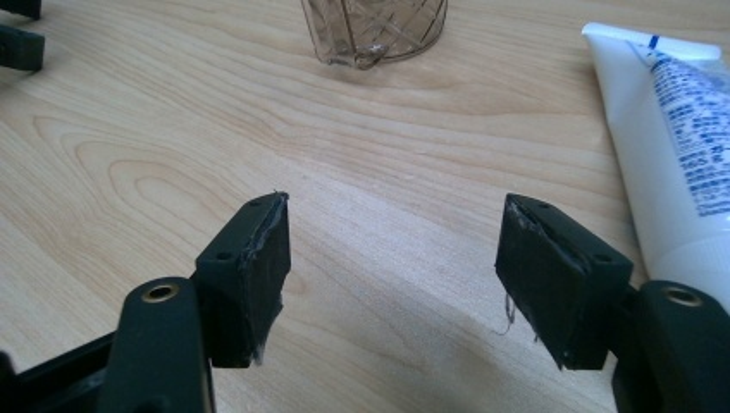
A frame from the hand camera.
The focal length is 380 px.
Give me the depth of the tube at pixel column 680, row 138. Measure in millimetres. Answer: 117 millimetres
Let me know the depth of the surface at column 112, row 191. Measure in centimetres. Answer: 17.4 centimetres
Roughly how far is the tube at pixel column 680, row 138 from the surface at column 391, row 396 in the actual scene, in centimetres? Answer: 12.1 centimetres
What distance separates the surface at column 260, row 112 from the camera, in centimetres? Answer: 19.4 centimetres
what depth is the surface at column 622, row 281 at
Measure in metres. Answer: 0.065 metres
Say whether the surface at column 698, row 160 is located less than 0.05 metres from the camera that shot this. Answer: no
